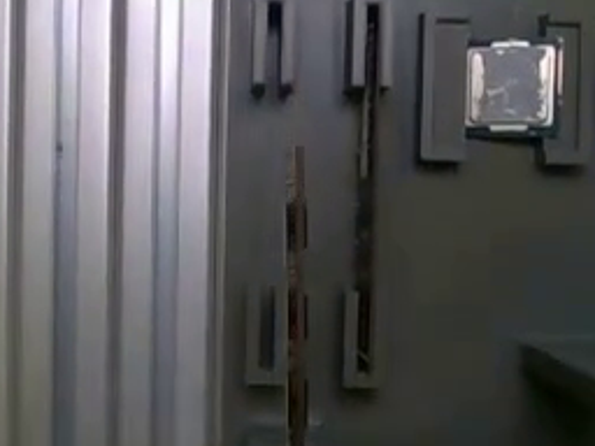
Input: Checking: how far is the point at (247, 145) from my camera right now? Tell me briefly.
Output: Along the camera's viewing axis, the point at (247, 145) is 0.354 m out.
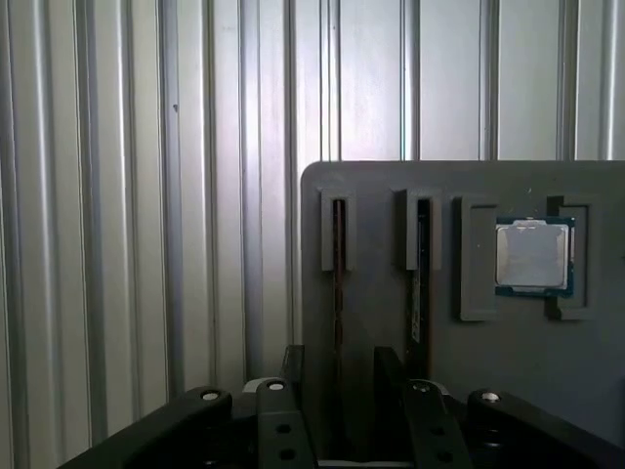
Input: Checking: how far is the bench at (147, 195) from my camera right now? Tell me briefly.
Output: Along the camera's viewing axis, the bench at (147, 195) is 0.189 m out.
